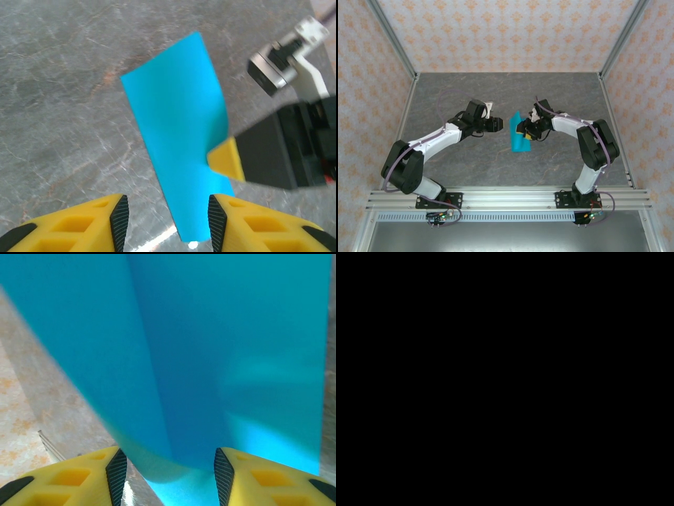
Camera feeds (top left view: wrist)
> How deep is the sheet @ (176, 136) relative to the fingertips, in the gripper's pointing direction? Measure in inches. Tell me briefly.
Along the tool axis, the sheet @ (176, 136) sits beyond the tool tip by 4.2 inches.
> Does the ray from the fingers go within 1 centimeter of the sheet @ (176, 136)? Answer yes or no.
No
